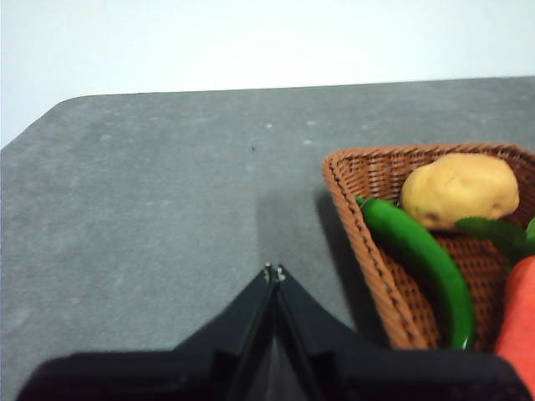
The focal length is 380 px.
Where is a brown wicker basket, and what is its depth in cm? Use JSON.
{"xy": [369, 171], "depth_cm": 35.8}
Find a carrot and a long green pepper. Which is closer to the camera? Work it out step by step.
Carrot: pixel (515, 344), depth ≈ 20.8 cm
Long green pepper: pixel (404, 238), depth ≈ 28.4 cm
Depths: 20.8 < 28.4
Closer to the camera: carrot
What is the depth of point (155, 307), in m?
0.279
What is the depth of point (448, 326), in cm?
23.4
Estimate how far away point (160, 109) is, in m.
0.649
